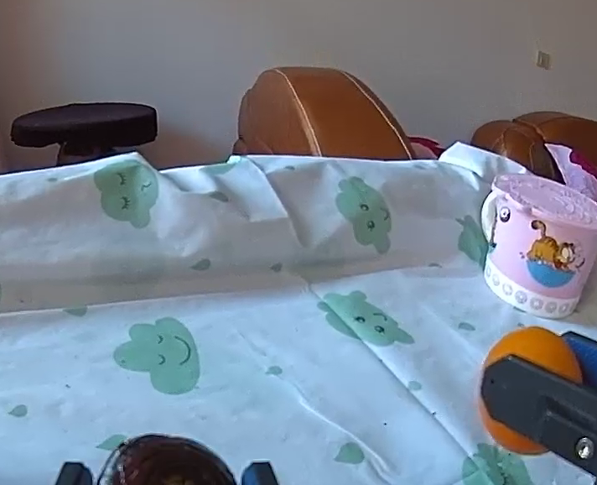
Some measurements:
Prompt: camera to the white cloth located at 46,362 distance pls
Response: Maybe 23.3 cm.

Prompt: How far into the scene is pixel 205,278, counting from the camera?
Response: 32.4 cm from the camera.

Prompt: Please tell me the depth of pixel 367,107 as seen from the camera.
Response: 136.7 cm.

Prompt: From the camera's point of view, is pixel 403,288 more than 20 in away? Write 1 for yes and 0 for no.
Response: 0

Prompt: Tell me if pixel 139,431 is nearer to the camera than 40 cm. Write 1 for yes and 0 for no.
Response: 1

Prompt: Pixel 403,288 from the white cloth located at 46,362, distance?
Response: My estimate is 24.4 cm.

